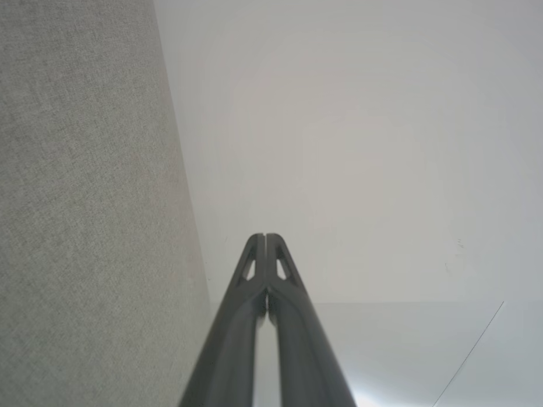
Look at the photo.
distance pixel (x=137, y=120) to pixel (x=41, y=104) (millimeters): 111
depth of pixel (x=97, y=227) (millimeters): 215
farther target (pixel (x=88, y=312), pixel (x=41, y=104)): pixel (x=88, y=312)
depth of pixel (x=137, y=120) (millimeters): 272
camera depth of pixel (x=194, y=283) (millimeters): 435
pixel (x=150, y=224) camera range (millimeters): 295
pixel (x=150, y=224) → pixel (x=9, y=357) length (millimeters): 158
